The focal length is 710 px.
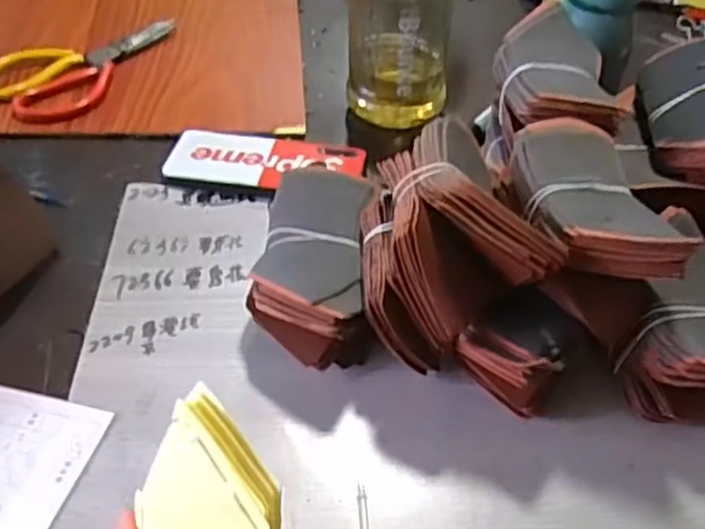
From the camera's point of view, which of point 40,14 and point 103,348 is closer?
point 103,348

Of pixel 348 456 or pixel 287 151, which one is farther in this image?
pixel 287 151

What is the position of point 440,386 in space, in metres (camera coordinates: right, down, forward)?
(0.060, 0.084, 0.471)

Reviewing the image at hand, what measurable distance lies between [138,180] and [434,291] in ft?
1.080

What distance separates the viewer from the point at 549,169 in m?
0.466

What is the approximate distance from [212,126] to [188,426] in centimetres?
43.8

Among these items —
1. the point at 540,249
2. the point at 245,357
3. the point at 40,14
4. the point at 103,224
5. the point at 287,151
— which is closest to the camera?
the point at 540,249

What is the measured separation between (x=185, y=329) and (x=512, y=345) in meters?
0.230

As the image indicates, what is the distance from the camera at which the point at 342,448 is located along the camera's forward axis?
432 millimetres

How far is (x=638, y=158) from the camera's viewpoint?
591 mm

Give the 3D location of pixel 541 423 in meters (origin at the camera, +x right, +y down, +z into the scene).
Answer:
(0.125, 0.105, 0.448)

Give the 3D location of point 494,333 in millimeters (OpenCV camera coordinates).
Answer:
(86, 43, 420)

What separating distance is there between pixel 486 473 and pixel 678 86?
35.9 centimetres

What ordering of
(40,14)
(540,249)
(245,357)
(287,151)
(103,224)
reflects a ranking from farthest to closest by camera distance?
1. (40,14)
2. (287,151)
3. (103,224)
4. (245,357)
5. (540,249)

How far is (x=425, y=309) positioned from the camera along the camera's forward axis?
40.7 cm

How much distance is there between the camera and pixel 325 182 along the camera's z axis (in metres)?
0.547

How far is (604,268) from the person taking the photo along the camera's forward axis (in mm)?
402

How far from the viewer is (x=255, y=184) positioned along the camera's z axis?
625mm

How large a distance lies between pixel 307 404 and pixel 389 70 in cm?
34.1

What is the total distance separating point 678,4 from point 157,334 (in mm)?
794

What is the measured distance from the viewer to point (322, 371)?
465 millimetres

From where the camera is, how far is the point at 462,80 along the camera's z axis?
76.7 cm
